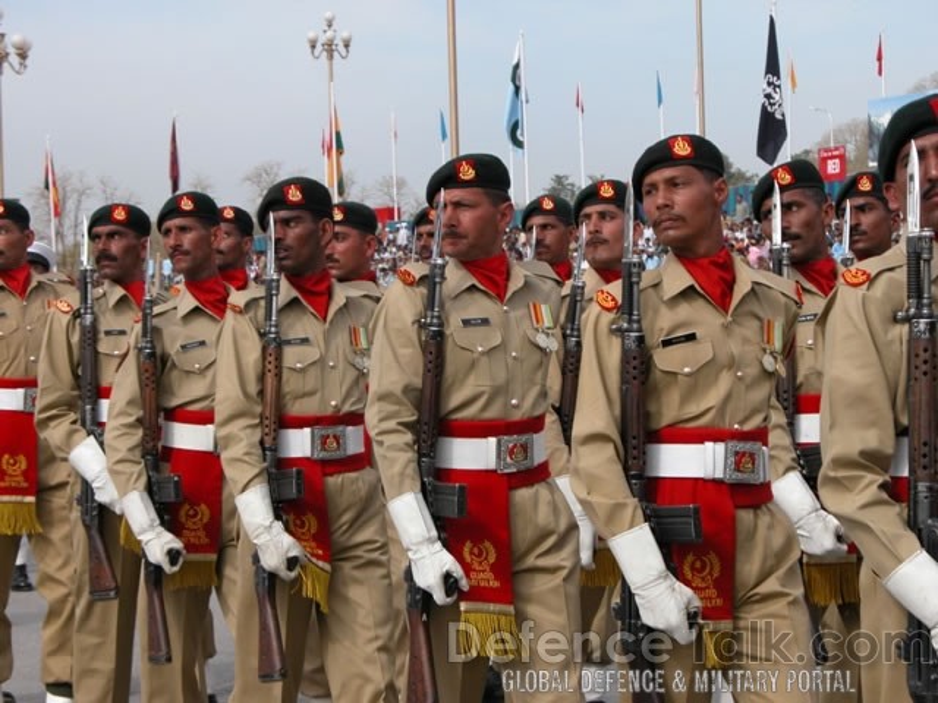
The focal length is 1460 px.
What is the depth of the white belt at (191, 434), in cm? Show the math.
Edge pixels: (161, 436), (215, 440)
True span ≈ 23.8 cm
Span in pixels = sqrt((215 - 161)^2 + (440 - 436)^2) = 54 px
Depth = focal length * true span / span in pixels = 1460 * 23.8 / 54 = 643.5 cm
